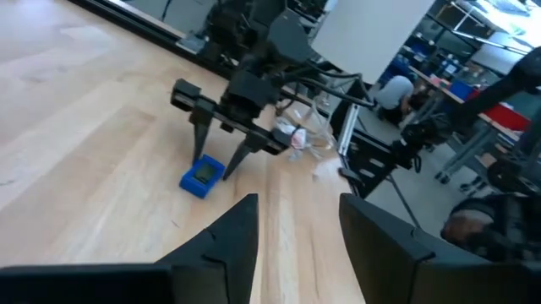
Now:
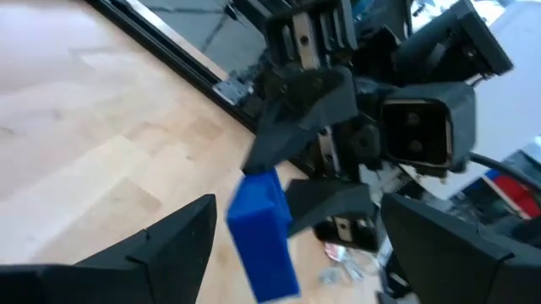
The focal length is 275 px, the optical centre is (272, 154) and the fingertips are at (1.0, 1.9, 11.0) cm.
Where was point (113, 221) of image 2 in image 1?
[126, 126]
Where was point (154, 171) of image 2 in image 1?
[145, 100]
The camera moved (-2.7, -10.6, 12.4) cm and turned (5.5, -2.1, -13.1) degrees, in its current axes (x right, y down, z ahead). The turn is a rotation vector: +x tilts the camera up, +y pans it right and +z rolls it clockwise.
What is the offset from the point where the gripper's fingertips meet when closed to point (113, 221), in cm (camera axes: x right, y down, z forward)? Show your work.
Match in image 1: (126, 126)
Lens distortion: small
Corrected for the turn = (126, 126) rotated by (-5.5, 2.1, 13.1) degrees = (147, 122)
Disparity in y = 122 - 221 = -99 px
Pixels from centre = 122 - 154 = -32 px
Depth = (focal length * move down - pixels from centre * move ahead) / disparity = (275 * (-10.6) - (-32) * 12.4) / (-99) = (-2915 - (-396.8)) / (-99) = -2518.2 / (-99) = 25.4 cm
Right of the camera ~ -14.8 cm
Down from the camera ~ 6.3 cm
Offset = (right, down, depth) - fingertips = (-14.8, 6.3, 25.4) - (1.0, 1.9, 11.0) = (-15.8, 4.4, 14.4) cm
Between the fingers? no
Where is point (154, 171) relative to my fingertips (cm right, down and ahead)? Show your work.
Match in image 1: (145, 100)
Lens distortion: small
Corrected for the turn = (145, 100) rotated by (-5.5, 2.1, 13.1) degrees = (171, 102)
Disparity in y = 102 - 171 = -69 px
Pixels from centre = 102 - 154 = -52 px
Depth = (focal length * move down - pixels from centre * move ahead) / disparity = (275 * (-10.6) - (-52) * 12.4) / (-69) = (-2915 - (-644.8)) / (-69) = -2270.2 / (-69) = 32.9 cm
Right of the camera ~ -14.3 cm
Down from the camera ~ 1.9 cm
Offset = (right, down, depth) - fingertips = (-14.3, 1.9, 32.9) - (1.0, 1.9, 11.0) = (-15.3, 0.0, 21.9) cm
Between the fingers? no
